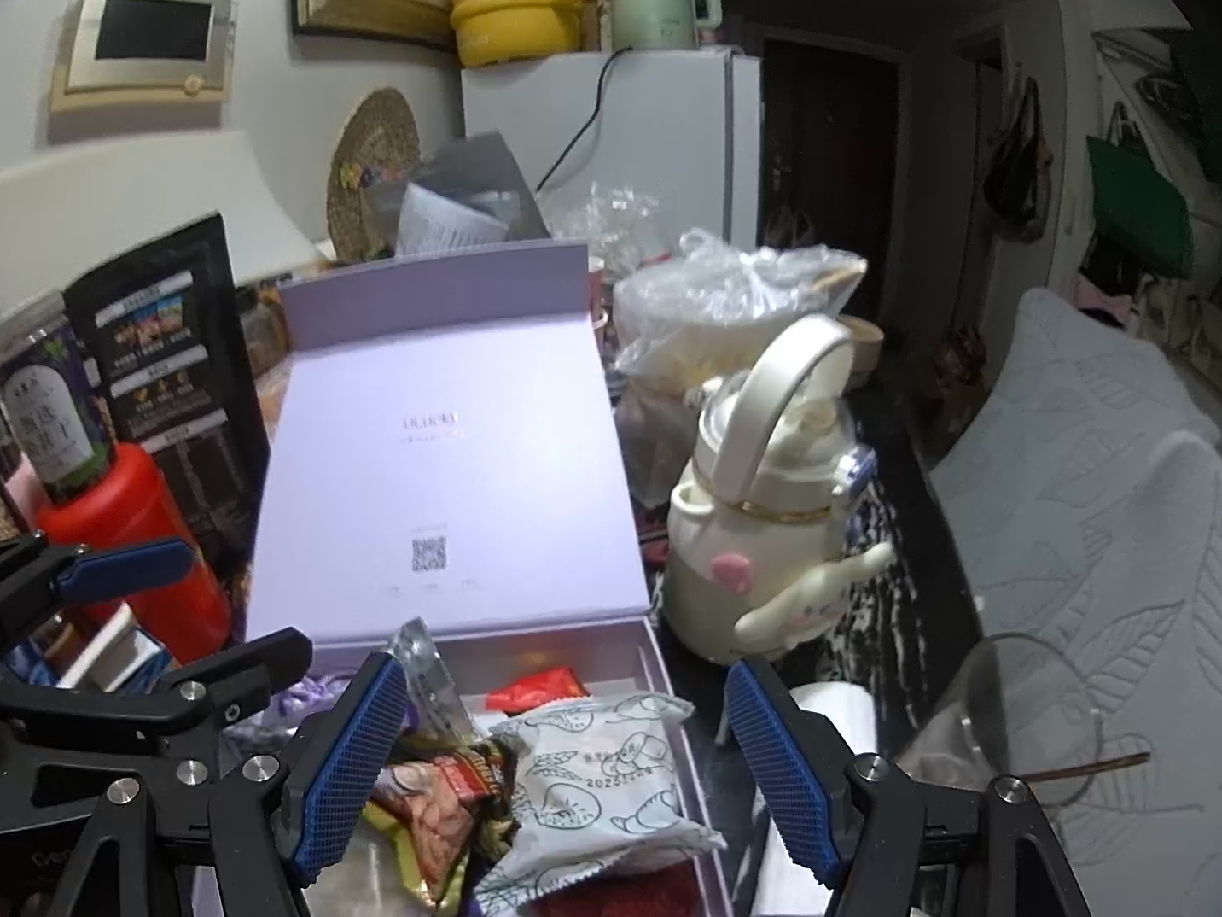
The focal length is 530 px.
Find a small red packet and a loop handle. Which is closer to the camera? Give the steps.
Small red packet: pixel (540, 690), depth ~ 23.9 cm
Loop handle: pixel (773, 408), depth ~ 18.7 cm
Depths: 18.7 < 23.9
Closer to the camera: loop handle
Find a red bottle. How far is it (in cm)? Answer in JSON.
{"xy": [136, 503], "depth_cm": 23.2}
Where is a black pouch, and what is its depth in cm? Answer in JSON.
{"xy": [169, 361], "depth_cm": 27.3}
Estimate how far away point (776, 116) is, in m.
2.442
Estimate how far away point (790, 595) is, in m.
0.227
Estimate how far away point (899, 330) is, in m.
2.759
